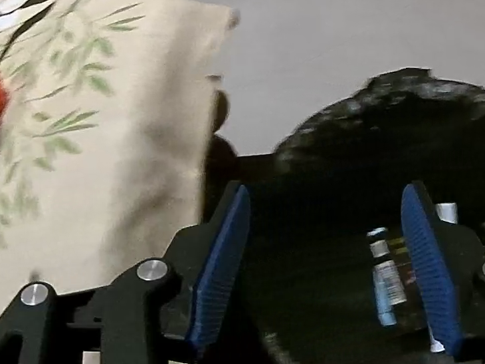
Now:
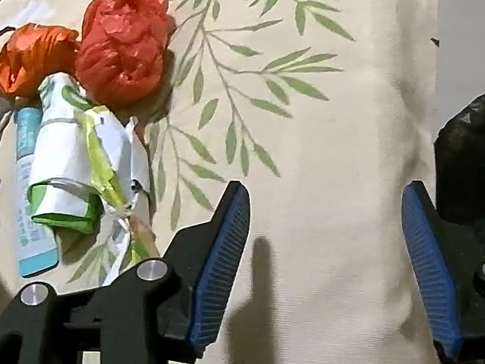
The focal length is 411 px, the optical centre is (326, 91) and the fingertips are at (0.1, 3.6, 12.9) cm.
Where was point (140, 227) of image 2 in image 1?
out of view
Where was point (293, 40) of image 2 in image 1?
[70, 102]
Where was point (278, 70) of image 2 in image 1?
[55, 131]
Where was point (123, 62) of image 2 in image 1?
out of view
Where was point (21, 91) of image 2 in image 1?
out of view
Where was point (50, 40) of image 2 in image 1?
out of view
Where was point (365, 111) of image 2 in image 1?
[107, 159]
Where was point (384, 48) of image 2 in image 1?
[139, 98]
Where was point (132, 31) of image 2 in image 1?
out of view
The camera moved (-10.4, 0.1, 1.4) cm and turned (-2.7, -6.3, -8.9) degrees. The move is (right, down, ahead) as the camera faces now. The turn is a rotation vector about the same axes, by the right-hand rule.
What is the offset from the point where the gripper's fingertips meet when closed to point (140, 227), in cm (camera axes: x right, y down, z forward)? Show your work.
Same point in image 1: out of view, so can't triangulate
Estimated depth ≈ 13.3 cm
Right of the camera ≈ -6.8 cm
Down from the camera ≈ 5.0 cm
Offset = (right, down, depth) - fingertips = (-6.8, 5.0, 13.3) - (0.1, 3.6, 12.9) = (-6.9, 1.4, 0.4) cm
Between the fingers? no
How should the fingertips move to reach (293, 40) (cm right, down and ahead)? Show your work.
Same point in image 1: (70, 102)
Lens distortion: too large to triangulate
Estimated depth ≈ 19.9 cm
Right of the camera = (x - centre x) * depth / focal length = (293 - 326) * 19.9 / 411 = -1.6 cm
Down from the camera = (y - centre y) * depth / focal length = (40 - 91) * 19.9 / 411 = -2.5 cm
Offset = (right, down, depth) - fingertips = (-1.6, -2.5, 19.9) - (0.1, 3.6, 12.9) = (-1.7, -6.1, 7.0) cm
Between the fingers? no
